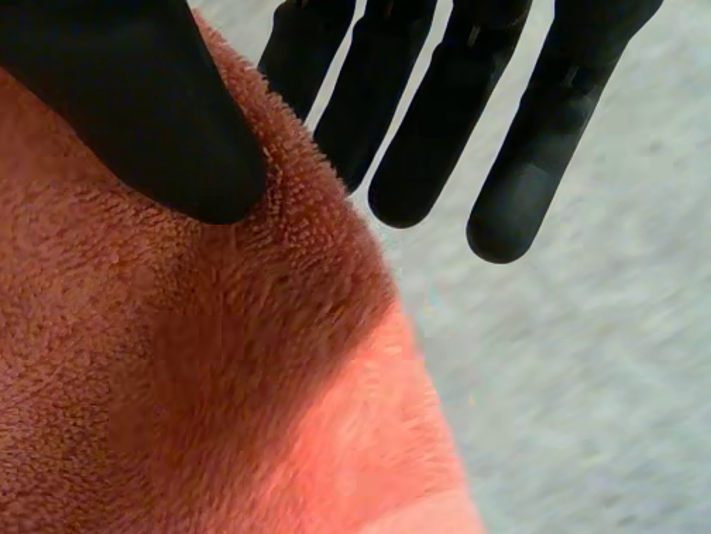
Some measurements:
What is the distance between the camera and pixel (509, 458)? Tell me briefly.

21.4 inches from the camera.

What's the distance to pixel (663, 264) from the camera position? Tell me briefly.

19.8 inches.

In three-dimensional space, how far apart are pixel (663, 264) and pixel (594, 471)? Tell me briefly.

roughly 7.9 inches

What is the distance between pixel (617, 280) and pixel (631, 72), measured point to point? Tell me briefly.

Roughly 7.3 inches.

